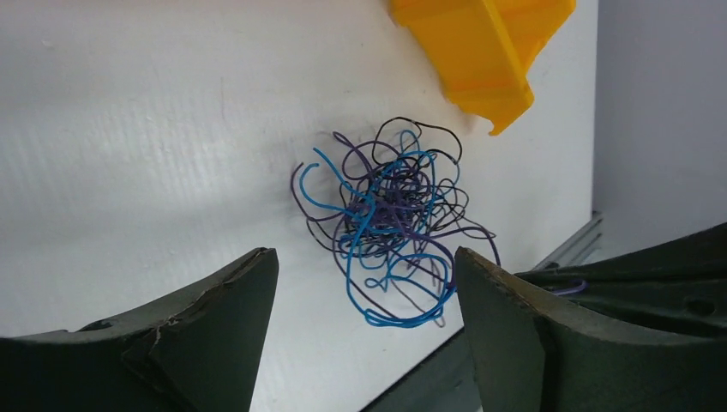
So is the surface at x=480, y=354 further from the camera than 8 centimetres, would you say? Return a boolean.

True

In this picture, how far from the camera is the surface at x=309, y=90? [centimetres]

Around 24.9 centimetres

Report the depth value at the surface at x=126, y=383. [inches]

Around 2.3 inches

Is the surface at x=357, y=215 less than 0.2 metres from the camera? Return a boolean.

False

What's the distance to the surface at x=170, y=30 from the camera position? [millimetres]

Around 190 millimetres

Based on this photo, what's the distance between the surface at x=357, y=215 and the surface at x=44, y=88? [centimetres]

Around 18.2 centimetres

